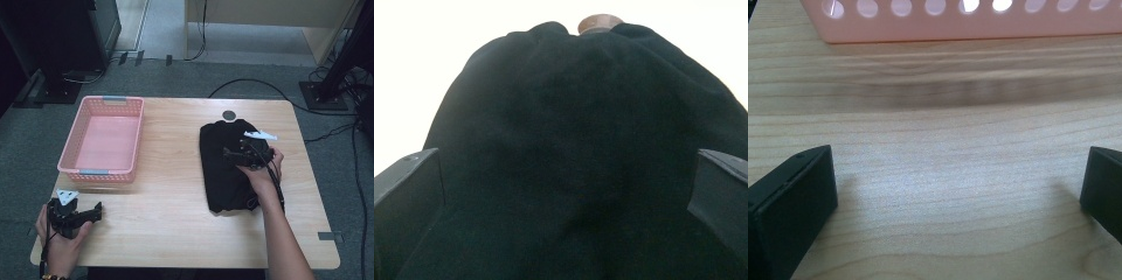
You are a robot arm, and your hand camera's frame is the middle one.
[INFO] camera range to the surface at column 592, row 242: 134 millimeters
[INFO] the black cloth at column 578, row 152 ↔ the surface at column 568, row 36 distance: 90 millimeters
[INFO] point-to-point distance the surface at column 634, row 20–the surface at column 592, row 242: 232 millimeters
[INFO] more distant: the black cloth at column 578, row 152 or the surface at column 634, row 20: the surface at column 634, row 20
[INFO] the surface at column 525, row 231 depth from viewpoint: 134 millimeters
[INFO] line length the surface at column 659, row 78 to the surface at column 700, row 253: 104 millimeters
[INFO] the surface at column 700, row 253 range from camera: 139 millimeters
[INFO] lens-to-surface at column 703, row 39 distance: 248 millimeters
